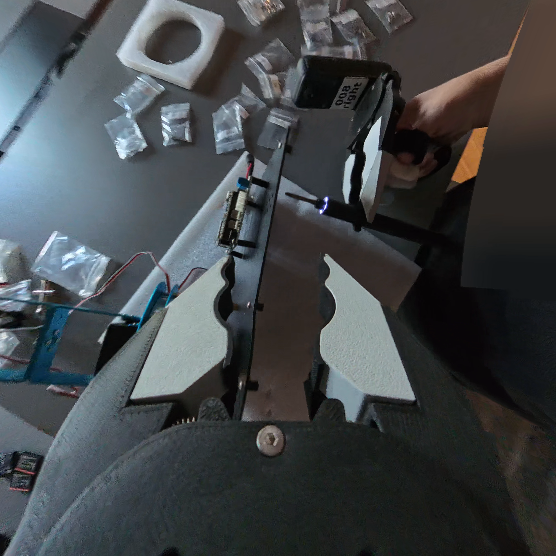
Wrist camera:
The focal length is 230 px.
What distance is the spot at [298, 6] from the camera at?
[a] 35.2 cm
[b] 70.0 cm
[a] 35.2 cm
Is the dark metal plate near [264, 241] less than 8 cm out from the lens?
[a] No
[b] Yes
[a] No
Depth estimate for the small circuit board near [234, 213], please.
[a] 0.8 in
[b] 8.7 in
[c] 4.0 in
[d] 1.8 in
[b] 8.7 in
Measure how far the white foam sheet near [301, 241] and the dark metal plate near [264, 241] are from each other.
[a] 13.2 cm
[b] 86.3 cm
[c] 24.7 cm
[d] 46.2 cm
[a] 13.2 cm
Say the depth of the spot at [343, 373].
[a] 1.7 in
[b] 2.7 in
[b] 2.7 in
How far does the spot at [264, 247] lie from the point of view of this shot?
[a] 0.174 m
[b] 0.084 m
[a] 0.174 m
